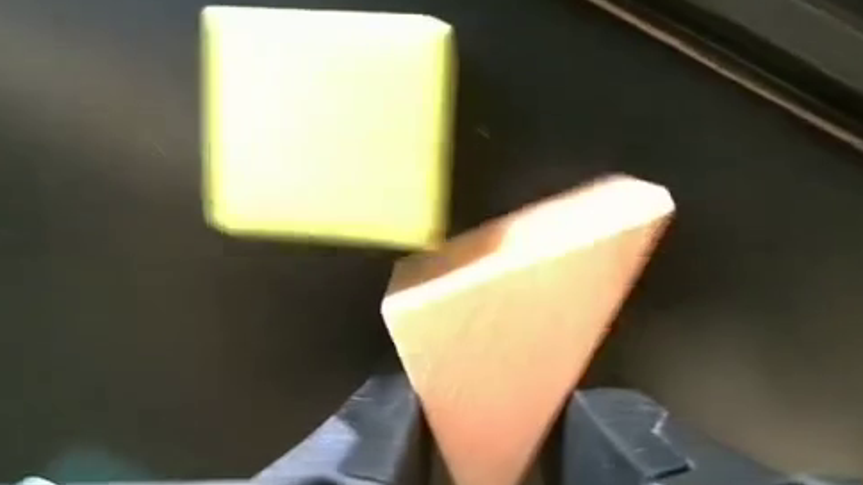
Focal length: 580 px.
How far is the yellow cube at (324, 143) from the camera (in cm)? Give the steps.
Actual span: about 3.2 cm
Opposite edges: (320, 239), (330, 11)
Span in pixels = sqrt((330 - 320)^2 + (239 - 11)^2) = 228 px
Depth = focal length * actual span / span in pixels = 580 * 3.2 / 228 = 8.1 cm
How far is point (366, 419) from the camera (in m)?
0.073
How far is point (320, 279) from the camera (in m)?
0.115
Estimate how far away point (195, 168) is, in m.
0.112
